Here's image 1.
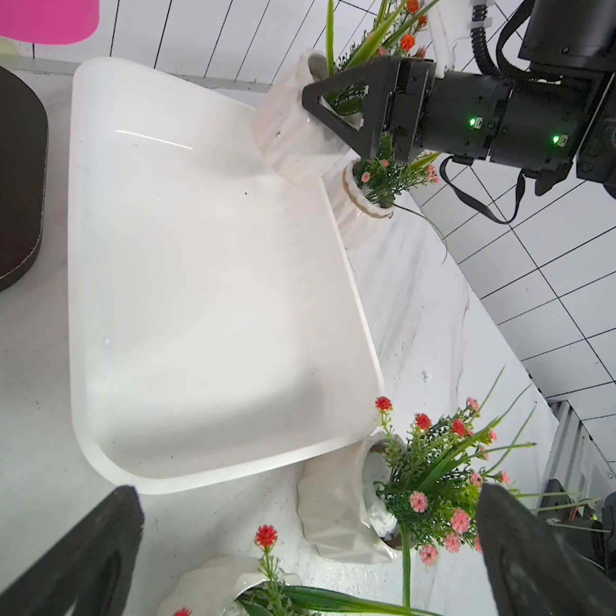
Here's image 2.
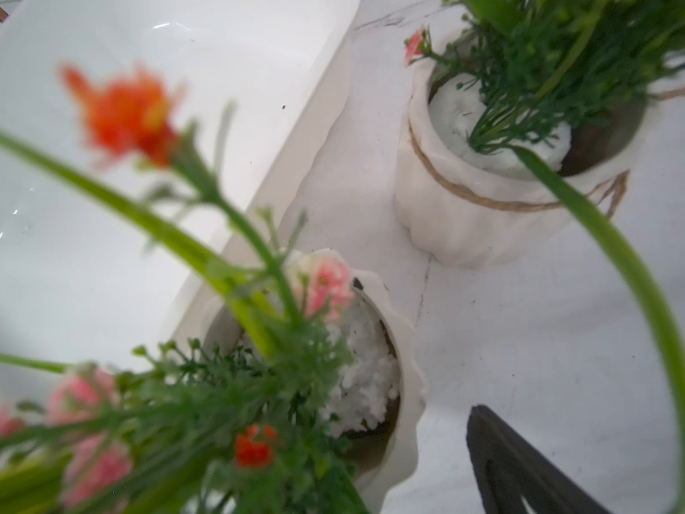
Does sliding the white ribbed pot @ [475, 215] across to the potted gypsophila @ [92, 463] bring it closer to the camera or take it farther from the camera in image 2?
Closer.
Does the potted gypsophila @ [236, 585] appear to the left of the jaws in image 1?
Yes.
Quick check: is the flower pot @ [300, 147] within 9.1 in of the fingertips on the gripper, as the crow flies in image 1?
No.
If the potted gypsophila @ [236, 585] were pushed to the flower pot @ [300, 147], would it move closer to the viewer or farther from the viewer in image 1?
Farther.
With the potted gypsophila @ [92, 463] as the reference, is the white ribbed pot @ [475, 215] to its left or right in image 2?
Right.
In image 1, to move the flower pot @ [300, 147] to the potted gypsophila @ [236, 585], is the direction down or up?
Down.
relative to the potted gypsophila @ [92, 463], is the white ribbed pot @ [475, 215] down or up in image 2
Up.
